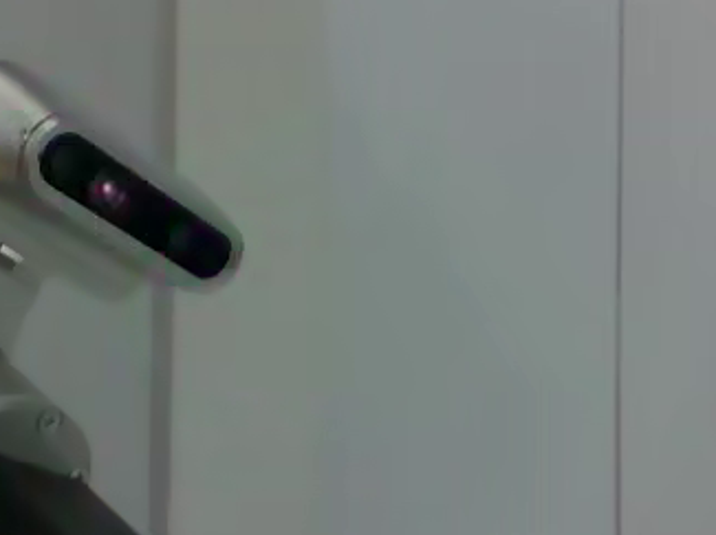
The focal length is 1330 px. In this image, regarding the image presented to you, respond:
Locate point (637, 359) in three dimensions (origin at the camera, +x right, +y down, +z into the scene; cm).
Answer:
(13.3, 4.4, 63.6)

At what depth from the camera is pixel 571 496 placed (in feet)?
2.219

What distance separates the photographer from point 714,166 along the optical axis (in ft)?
1.960

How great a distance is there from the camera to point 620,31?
659mm

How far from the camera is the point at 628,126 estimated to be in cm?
65.1

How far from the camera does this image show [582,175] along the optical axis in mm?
681

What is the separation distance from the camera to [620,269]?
0.651 m

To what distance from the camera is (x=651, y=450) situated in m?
0.625

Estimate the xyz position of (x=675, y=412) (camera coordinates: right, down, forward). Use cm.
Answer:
(14.5, 6.7, 61.2)

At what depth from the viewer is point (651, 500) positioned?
62.4cm

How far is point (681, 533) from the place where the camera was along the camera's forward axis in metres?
0.604
